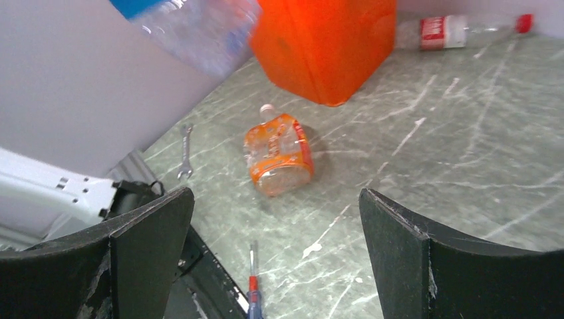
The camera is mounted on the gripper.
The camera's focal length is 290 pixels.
Operator: camera to point (459, 281) distance pls
Use inches. Number only.
Robot: 2.5
Operator: camera to point (433, 297) distance pls
Use inches. Number only.
Robot: 2.9
Operator: camera to point (87, 79) distance pls
Use inches. Number only.
Robot: 23.5
Operator: camera to point (537, 106) distance pls
Use inches. Number only.
Robot: 18.2
Operator: camera to point (510, 81) distance pls
Use inches. Number only.
Robot: 19.8
Operator: camera to point (72, 72) distance pls
Use inches. Number only.
Robot: 22.5
